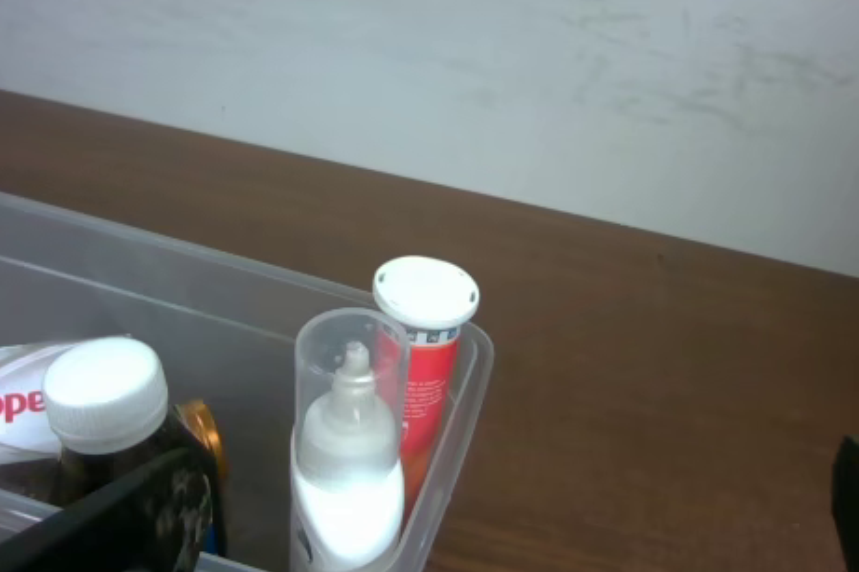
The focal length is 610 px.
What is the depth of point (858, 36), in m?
0.53
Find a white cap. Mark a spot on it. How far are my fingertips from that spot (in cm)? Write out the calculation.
Where the fingertips would meet: pixel (494, 482), depth ~ 9.5 cm
White cap: pixel (105, 395), depth ~ 17.0 cm
Ahead = object depth - fingertip depth = 17.0 - 9.5 = 7.5 cm
Right of the fingertips ~ -11.0 cm
Down from the fingertips ~ 0.3 cm
Straight-line distance = sqrt(ahead**2 + right**2 + down**2) = sqrt(7.5**2 + (-11.0)**2 + 0.3**2) = 13.3 cm
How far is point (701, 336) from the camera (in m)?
0.47
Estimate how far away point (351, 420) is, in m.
0.17
